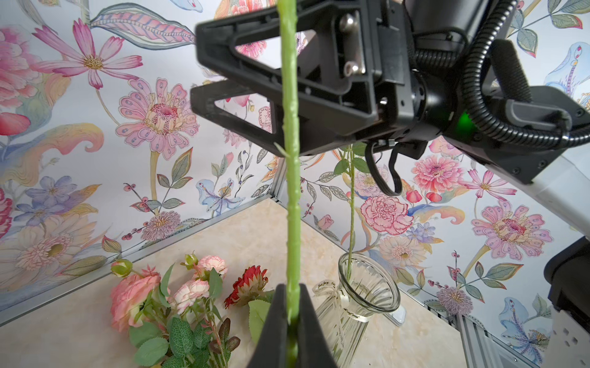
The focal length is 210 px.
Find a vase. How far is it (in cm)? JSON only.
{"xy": [347, 317], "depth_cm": 29.6}
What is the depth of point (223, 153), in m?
0.564
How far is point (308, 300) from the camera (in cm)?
8.3
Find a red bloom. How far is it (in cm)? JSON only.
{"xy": [249, 286], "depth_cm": 40.3}
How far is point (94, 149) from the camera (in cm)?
32.7
